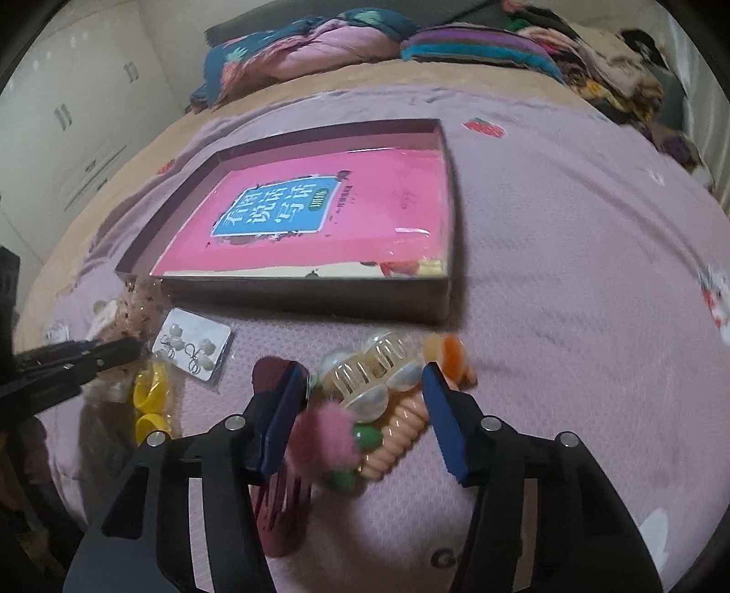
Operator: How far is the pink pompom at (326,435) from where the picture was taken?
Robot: 10.6 cm.
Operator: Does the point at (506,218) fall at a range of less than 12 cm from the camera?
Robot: No.
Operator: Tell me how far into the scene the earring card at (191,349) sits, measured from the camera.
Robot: 15.8 cm.
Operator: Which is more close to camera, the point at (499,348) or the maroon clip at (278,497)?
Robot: The maroon clip at (278,497).
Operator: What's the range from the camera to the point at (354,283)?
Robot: 13.5 cm.
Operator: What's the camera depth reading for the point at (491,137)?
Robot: 26.8 cm.
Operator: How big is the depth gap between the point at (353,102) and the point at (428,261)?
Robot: 23.0 cm.
